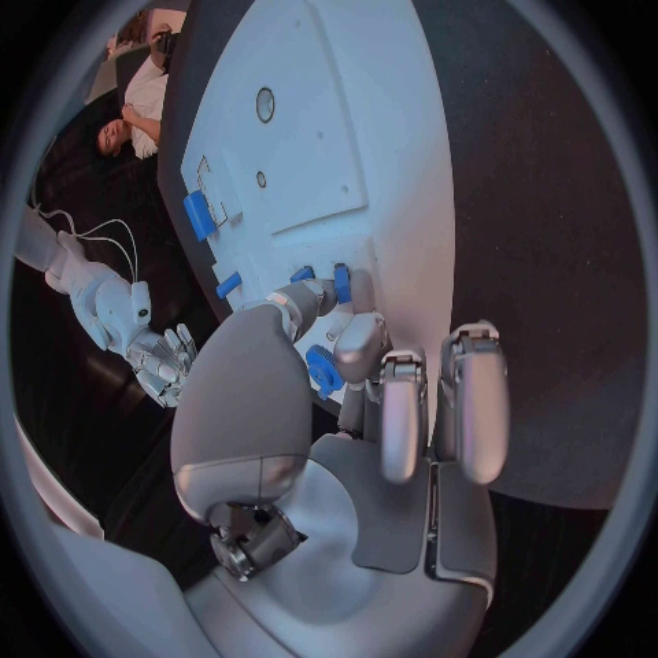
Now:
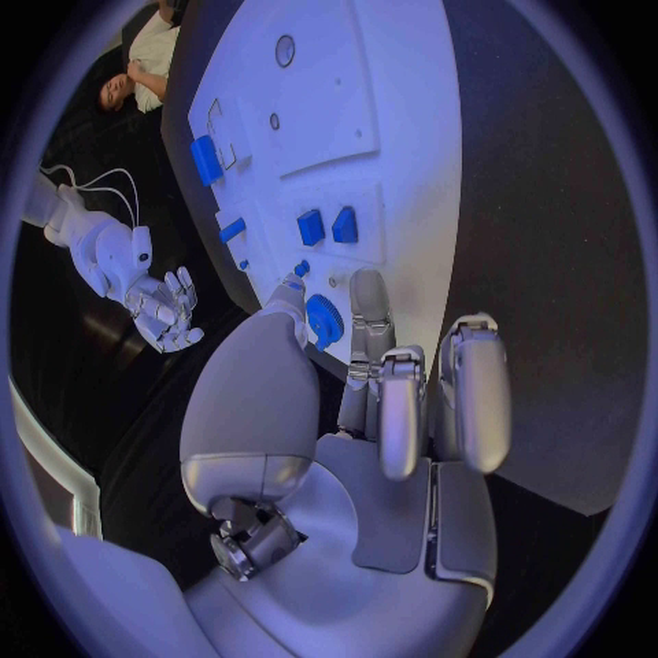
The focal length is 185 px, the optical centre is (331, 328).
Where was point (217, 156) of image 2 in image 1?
[209, 212]
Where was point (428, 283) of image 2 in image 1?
[427, 331]
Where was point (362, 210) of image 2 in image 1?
[355, 266]
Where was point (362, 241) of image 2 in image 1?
[357, 298]
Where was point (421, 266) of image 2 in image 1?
[419, 316]
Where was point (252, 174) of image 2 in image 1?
[245, 230]
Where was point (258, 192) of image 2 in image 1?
[251, 248]
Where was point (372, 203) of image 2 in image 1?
[364, 259]
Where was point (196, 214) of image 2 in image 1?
[195, 264]
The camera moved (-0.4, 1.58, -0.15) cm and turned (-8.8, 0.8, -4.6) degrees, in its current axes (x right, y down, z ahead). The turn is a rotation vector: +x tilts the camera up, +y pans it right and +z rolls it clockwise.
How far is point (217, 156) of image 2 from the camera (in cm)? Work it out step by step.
Match in image 1: (209, 212)
Lens distortion: too large to triangulate
Depth by eye ≈ 18.8 cm
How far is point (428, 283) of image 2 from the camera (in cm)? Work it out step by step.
Match in image 1: (427, 331)
Lens distortion: too large to triangulate
Depth by eye ≈ 12.8 cm
